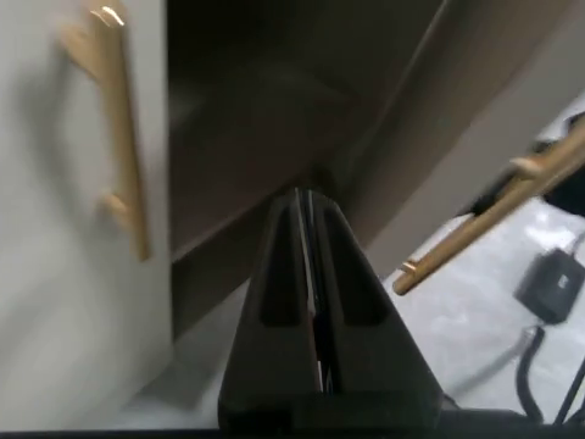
Checking the spot at (61,224) against the spot at (5,196), the farther from the camera turns out to be the spot at (61,224).
The spot at (51,62) lies at roughly 7 in from the camera.
Looking at the spot at (45,184) and the spot at (194,393), the one further back is the spot at (194,393).
